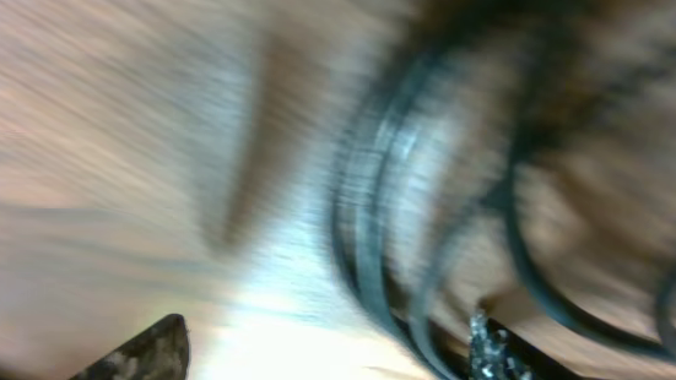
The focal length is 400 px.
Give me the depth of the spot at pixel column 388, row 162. 7.3 cm.
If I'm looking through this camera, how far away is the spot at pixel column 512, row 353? 7.6 cm.
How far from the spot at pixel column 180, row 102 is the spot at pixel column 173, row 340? 5.5 cm.
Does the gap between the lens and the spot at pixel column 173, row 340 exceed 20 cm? No.
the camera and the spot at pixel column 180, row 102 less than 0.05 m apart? No.
